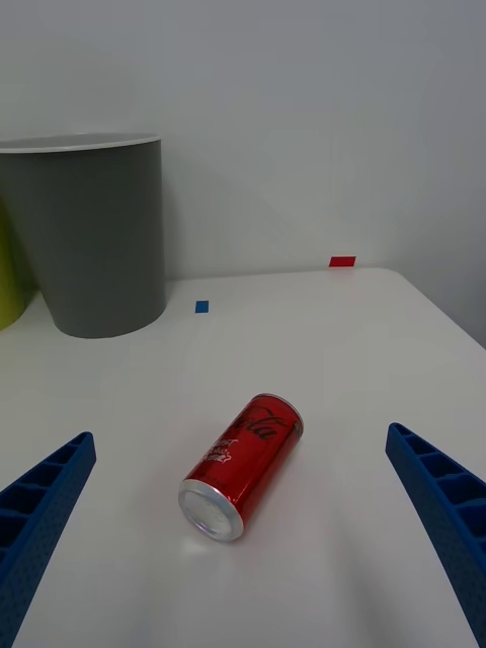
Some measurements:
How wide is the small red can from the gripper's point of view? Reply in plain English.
I'd estimate 1.9 inches.
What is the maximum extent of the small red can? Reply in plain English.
Roughly 4.5 inches.
